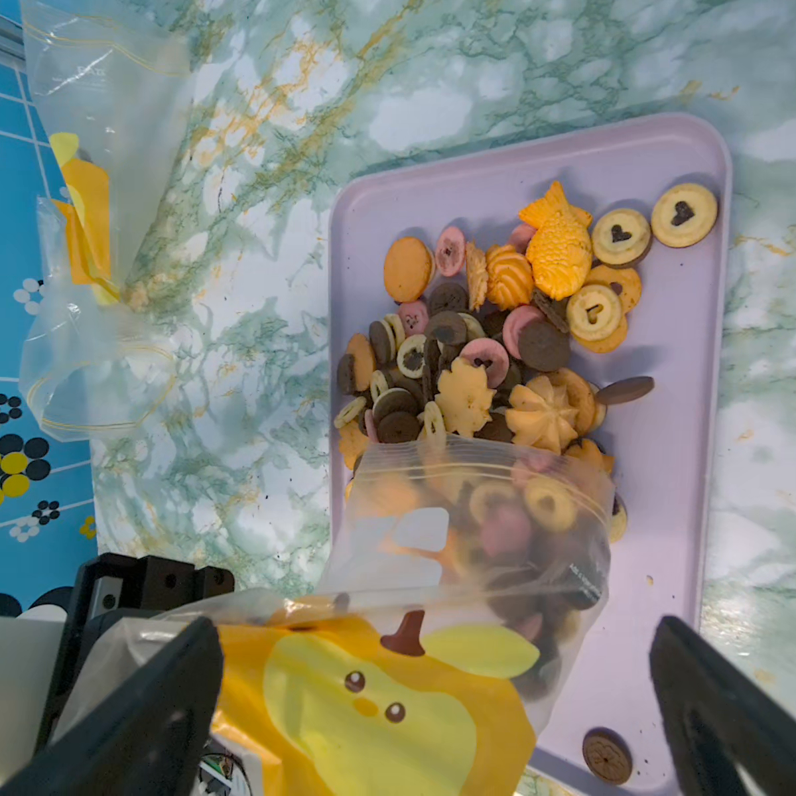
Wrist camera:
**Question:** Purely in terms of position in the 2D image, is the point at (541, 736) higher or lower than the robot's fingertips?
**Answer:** The point at (541, 736) is lower in the 2D image.

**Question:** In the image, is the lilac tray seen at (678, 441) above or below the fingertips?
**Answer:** In the image, the lilac tray seen at (678, 441) is above the fingertips.

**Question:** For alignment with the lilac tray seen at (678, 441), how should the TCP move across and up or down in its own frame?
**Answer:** Shift 14.0 centimeters to the right and 4.7 centimeters down.

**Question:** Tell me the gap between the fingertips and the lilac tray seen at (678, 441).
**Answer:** About 21.0 centimeters straight-line.

